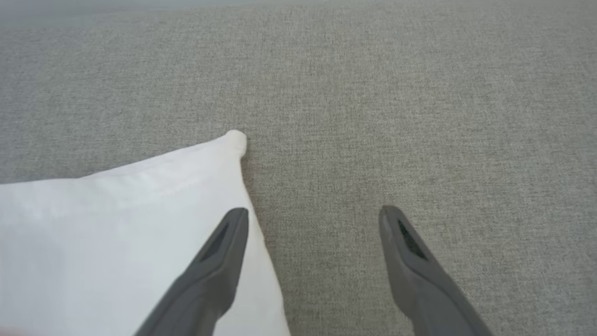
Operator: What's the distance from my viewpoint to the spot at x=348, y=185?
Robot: 15.8cm
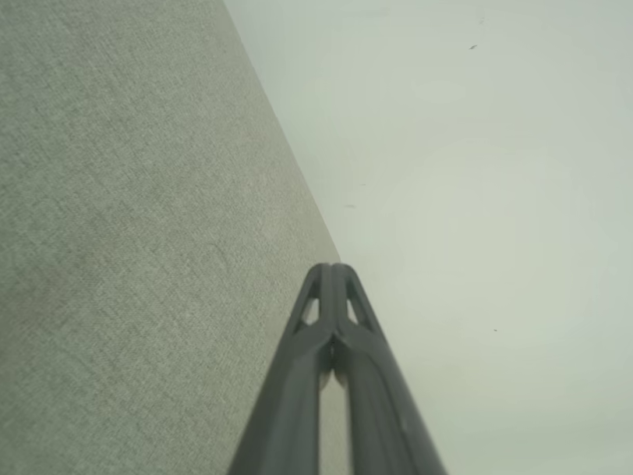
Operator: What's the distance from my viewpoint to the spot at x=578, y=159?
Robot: 59.3cm
